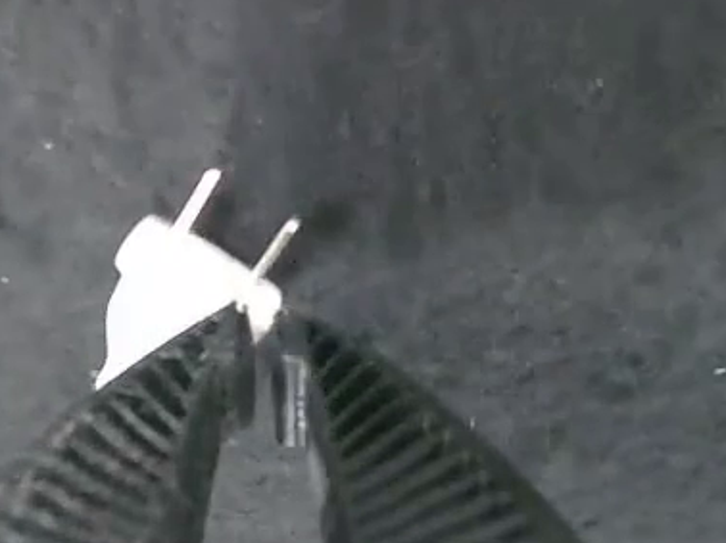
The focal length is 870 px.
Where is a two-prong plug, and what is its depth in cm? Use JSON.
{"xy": [169, 275], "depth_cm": 13.0}
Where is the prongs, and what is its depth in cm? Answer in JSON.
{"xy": [200, 198], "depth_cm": 12.7}
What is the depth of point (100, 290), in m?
0.136
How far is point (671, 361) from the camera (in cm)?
13.2
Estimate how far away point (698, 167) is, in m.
0.118
